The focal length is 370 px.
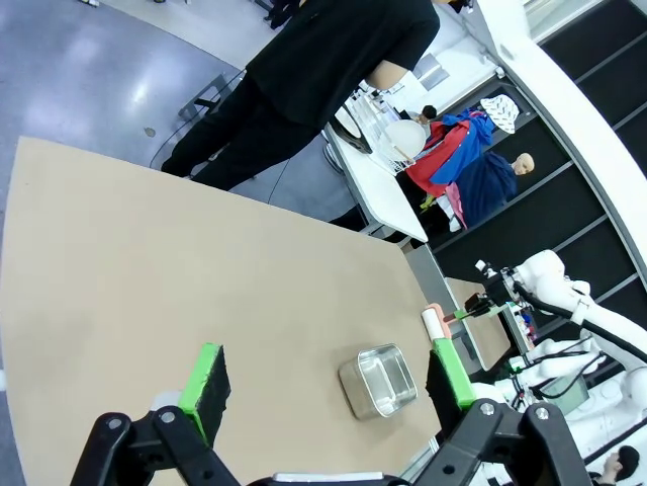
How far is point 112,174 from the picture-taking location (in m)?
0.47

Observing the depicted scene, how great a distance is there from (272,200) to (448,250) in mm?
3020

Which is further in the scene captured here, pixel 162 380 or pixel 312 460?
pixel 312 460

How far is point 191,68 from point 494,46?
3852mm

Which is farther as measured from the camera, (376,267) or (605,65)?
(605,65)

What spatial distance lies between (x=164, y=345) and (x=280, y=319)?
0.747ft

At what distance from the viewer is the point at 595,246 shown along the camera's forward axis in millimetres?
3462

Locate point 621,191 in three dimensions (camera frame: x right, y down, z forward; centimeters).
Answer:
(341.0, -64.9, 316.8)

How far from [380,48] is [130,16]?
251.5 cm

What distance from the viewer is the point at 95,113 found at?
1.64m

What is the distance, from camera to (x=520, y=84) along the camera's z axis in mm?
4074

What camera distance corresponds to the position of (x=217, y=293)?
52.0 centimetres

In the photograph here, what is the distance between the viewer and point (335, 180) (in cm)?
364.3

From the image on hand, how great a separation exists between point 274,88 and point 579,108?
4.25 meters

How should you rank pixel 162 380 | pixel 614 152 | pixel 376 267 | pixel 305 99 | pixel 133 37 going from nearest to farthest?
1. pixel 162 380
2. pixel 376 267
3. pixel 305 99
4. pixel 133 37
5. pixel 614 152

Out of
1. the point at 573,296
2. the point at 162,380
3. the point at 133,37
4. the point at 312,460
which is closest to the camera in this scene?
the point at 162,380

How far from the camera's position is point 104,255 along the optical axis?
0.40 metres

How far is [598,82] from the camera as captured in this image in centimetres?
333.1

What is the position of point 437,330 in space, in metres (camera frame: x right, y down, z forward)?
(0.350, 0.249, 1.068)

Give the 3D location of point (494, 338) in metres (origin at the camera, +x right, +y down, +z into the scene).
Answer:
(1.161, 0.605, 2.243)

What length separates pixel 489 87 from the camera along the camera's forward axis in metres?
4.45

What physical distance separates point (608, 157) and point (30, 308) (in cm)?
484.7

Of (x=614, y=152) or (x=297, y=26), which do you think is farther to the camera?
(x=614, y=152)
